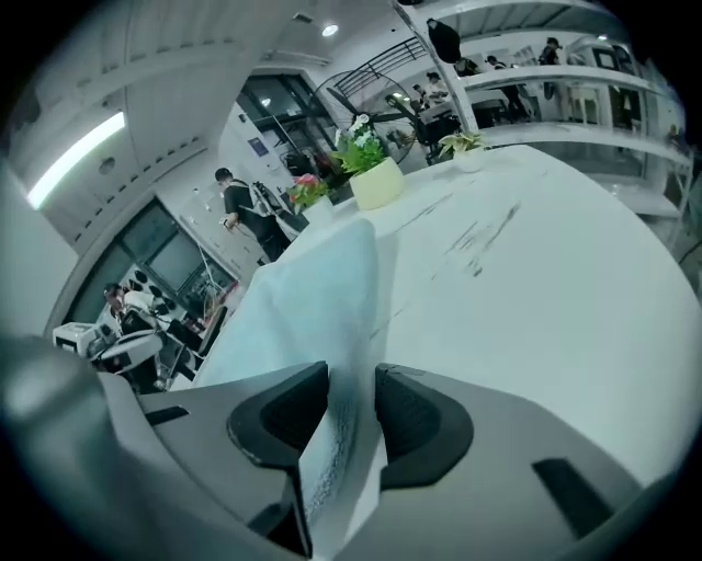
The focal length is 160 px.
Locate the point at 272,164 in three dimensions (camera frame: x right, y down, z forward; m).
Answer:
(-1.682, -2.530, 2.846)

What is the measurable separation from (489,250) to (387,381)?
0.139 metres

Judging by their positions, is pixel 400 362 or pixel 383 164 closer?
pixel 400 362

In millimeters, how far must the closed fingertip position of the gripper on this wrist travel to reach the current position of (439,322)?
74

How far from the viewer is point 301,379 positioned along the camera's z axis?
75 mm

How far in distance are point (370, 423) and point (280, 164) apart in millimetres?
4262

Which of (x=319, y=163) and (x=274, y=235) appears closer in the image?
(x=274, y=235)

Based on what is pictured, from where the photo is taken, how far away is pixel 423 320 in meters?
0.117

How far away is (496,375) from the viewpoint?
0.221 feet

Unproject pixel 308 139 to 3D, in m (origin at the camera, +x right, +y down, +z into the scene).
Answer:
(-1.256, -4.180, 3.787)

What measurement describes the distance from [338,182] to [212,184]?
3.460 metres

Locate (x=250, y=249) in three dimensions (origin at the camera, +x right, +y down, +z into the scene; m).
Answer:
(-1.582, -0.552, 2.313)

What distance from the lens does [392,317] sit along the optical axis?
0.134m

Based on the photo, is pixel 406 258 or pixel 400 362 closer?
pixel 400 362

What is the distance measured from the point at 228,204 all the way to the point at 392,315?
6.455ft

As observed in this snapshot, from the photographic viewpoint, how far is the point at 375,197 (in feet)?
1.057

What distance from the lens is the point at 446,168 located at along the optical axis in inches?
11.97

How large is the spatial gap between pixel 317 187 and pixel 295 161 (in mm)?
3713

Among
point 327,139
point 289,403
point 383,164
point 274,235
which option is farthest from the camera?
point 327,139

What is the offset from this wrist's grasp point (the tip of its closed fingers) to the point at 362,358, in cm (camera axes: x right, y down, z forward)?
(1.5, 0.7, 2.0)

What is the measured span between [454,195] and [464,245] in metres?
0.129

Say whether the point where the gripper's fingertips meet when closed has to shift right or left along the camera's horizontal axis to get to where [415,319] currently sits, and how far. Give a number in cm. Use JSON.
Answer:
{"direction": "right", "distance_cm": 5.5}

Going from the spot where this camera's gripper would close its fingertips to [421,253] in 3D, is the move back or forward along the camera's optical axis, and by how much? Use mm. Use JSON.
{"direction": "forward", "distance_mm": 61}

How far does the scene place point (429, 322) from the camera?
11.3cm

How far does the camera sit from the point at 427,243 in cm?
17.3

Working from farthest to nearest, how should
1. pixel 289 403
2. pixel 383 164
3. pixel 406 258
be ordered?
pixel 383 164 → pixel 406 258 → pixel 289 403

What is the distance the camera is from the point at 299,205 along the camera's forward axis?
0.403 m
